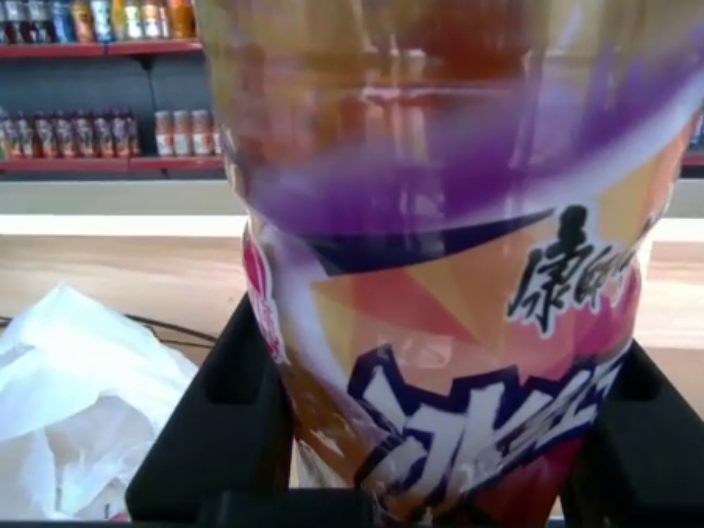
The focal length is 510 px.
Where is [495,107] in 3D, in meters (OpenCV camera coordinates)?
(0.014, -0.016, 0.050)

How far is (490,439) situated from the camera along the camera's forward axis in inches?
2.75

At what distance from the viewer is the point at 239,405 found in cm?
7.9

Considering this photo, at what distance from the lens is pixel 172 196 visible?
491 mm

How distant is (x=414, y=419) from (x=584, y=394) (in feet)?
0.082

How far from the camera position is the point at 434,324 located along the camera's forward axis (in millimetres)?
62

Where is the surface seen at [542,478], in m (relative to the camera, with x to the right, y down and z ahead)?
(0.030, 0.033, 0.077)

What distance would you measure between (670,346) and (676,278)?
7.3cm

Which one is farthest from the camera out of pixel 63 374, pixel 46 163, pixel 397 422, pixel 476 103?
pixel 46 163

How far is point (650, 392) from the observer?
7.9cm

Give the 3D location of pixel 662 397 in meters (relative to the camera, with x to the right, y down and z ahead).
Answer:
(0.049, 0.021, 0.077)

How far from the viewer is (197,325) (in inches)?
22.60

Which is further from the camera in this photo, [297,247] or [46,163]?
[46,163]

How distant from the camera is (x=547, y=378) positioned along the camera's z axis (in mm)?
66

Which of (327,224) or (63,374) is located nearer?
(327,224)

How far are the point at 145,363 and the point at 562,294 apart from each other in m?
0.332

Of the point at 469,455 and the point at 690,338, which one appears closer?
the point at 469,455

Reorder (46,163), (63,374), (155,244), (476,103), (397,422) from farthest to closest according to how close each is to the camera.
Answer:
(46,163) > (155,244) > (63,374) > (397,422) > (476,103)

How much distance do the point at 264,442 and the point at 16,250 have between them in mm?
599

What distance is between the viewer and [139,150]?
181.7 centimetres

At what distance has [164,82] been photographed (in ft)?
6.162

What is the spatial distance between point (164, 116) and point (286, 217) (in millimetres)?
1885
